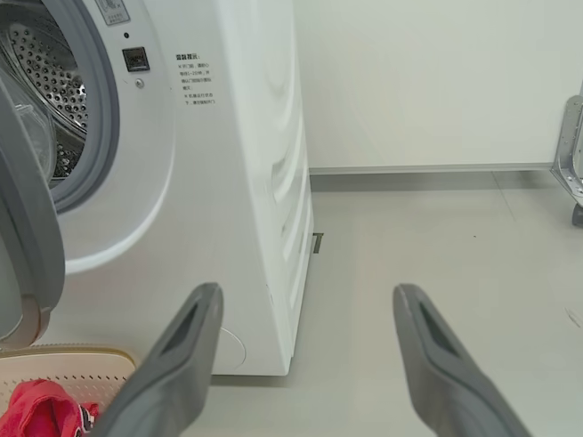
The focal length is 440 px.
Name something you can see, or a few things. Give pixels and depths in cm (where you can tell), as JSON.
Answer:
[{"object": "white panel", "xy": [451, 44], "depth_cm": 94.6}, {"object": "perforated steel drum", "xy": [46, 69], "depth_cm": 77.3}, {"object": "washing machine door", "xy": [19, 231]}, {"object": "caster", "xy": [580, 214], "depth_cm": 91.4}]

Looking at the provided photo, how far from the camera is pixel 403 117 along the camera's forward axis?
1044 millimetres

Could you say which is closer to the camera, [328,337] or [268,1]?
[268,1]

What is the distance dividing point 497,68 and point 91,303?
91.1cm

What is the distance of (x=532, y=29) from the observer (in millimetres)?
909

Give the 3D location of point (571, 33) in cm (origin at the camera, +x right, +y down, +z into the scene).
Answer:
(56.3, -37.3, 90.1)

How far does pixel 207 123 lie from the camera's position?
42.4 cm

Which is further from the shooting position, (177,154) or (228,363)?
(228,363)

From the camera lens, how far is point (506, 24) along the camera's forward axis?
35.82 inches

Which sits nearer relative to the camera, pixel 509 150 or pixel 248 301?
pixel 248 301

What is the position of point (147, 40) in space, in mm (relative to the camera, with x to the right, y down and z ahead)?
(-131, -160, 405)

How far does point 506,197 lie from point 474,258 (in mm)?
276

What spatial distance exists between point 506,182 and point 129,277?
956 millimetres

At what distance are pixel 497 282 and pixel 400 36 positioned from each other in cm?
54.2

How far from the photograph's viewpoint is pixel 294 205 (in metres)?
0.707

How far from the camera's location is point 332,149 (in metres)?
1.115

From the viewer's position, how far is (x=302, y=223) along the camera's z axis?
0.794 m

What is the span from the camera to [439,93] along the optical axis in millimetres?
1004
